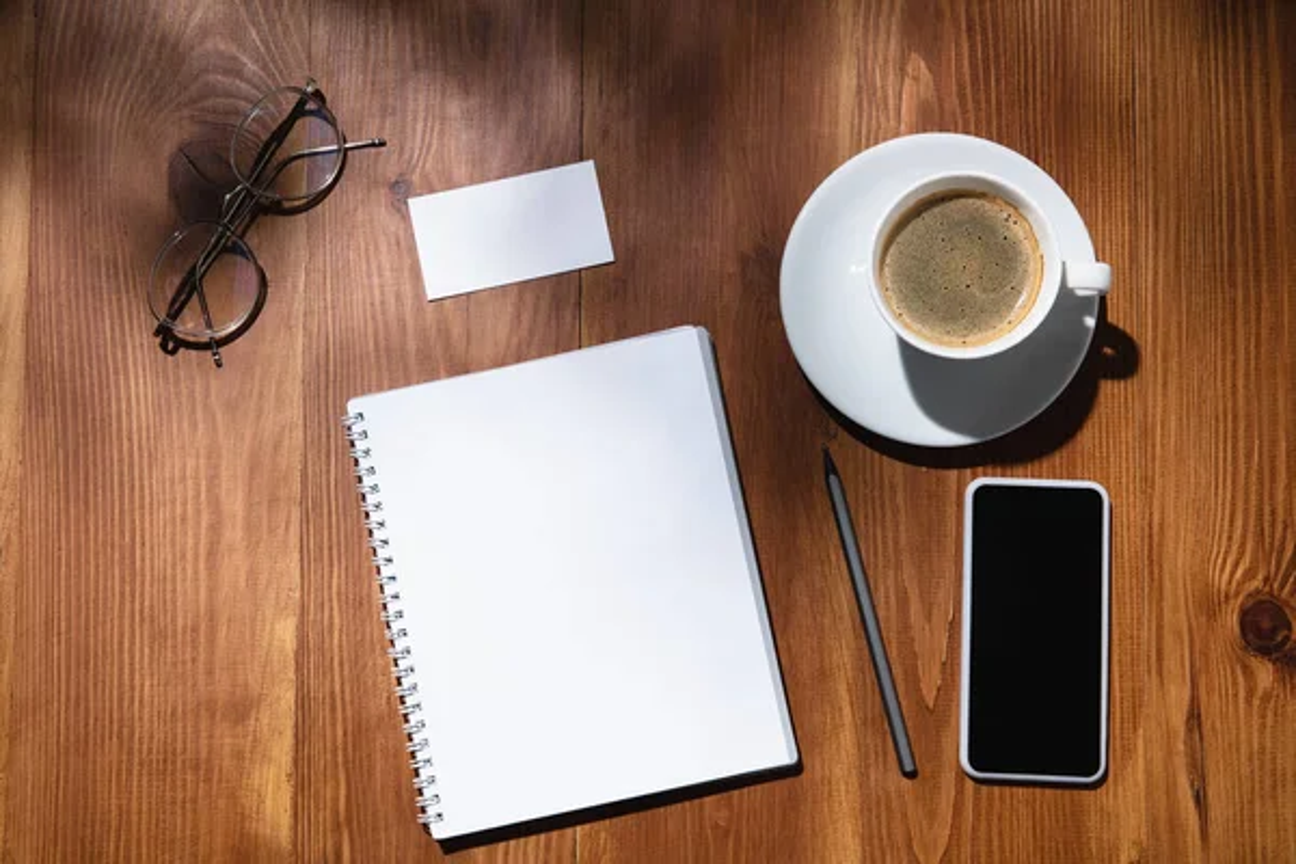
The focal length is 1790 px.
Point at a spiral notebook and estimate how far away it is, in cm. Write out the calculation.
Pixel: (571, 582)
Opposite edges: (532, 361), (605, 802)
Size in pixels = √((605 - 532)² + (802 - 361)²) = 447 px
Actual size ≈ 22.2 cm
Distance from the camera = focal length × actual size / size in pixels = 1790 × 22.2 / 447 = 88.9 cm
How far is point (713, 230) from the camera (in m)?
0.893
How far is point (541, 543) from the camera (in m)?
0.892
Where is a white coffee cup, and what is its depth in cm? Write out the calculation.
Pixel: (1046, 247)
Opposite edges: (871, 238), (1109, 288)
Size in pixels = √((1109 - 871)² + (288 - 238)²) = 243 px
Actual size ≈ 11.2 cm
Distance from the camera = focal length × actual size / size in pixels = 1790 × 11.2 / 243 = 82.5 cm
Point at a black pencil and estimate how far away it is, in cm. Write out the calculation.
Pixel: (867, 616)
Opposite edges: (824, 448), (910, 776)
Size in pixels = √((910 - 824)² + (776 - 448)²) = 339 px
Actual size ≈ 16.7 cm
Distance from the camera = focal length × actual size / size in pixels = 1790 × 16.7 / 339 = 88.2 cm
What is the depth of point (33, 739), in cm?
91.7
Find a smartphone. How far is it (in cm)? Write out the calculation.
Pixel: (1035, 631)
Opposite edges: (1033, 783), (1037, 480)
Size in pixels = √((1037 - 1033)² + (783 - 480)²) = 303 px
Actual size ≈ 14.8 cm
Distance from the camera = focal length × actual size / size in pixels = 1790 × 14.8 / 303 = 87.4 cm
